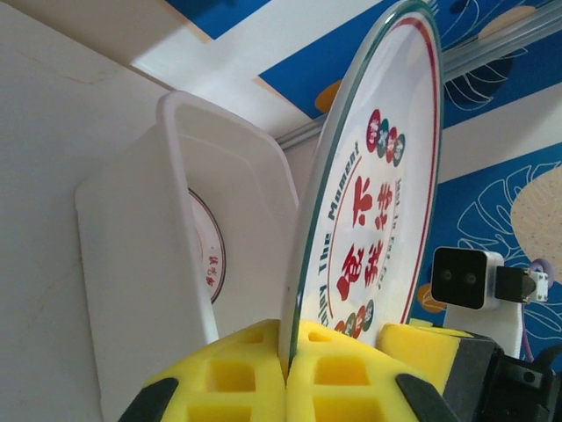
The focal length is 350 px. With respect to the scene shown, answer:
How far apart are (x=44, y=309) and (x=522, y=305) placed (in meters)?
0.404

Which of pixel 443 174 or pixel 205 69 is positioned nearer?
pixel 205 69

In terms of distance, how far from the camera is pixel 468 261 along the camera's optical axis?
0.244m

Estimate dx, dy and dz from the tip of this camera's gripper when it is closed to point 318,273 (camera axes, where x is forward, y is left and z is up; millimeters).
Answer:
(26, -11, 13)

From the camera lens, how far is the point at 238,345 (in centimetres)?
7.7

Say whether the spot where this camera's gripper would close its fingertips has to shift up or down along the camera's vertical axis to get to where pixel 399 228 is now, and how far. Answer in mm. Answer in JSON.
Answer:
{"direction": "up", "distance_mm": 25}

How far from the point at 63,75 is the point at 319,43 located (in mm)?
400

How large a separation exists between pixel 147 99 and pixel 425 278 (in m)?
0.640

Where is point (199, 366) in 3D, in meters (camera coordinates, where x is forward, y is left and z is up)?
(0.067, 0.016, -0.031)

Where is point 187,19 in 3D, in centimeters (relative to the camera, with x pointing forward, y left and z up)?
(49.0, 13.5, 27.2)

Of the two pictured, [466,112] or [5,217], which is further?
[466,112]

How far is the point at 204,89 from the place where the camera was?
647mm

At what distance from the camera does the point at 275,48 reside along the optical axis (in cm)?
59.0

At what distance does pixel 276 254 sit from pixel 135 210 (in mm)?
212

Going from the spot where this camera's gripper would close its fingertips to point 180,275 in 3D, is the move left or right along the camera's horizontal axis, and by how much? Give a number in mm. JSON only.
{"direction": "left", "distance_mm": 82}

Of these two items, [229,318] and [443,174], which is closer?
[229,318]

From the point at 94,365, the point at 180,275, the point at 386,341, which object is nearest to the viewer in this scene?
the point at 386,341

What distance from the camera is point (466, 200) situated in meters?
0.715

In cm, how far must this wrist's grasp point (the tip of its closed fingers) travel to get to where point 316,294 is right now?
3.0

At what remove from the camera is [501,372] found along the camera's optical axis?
0.205 meters

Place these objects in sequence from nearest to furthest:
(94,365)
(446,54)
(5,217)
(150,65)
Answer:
(5,217) < (94,365) < (150,65) < (446,54)

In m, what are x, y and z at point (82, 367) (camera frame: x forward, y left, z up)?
(0.339, 0.197, -0.156)

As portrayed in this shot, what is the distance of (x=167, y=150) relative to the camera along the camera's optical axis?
11.39 inches

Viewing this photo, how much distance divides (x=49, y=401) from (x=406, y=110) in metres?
0.373

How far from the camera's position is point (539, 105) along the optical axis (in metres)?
0.664

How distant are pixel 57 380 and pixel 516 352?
0.380 meters

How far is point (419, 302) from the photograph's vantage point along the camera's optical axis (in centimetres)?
73.4
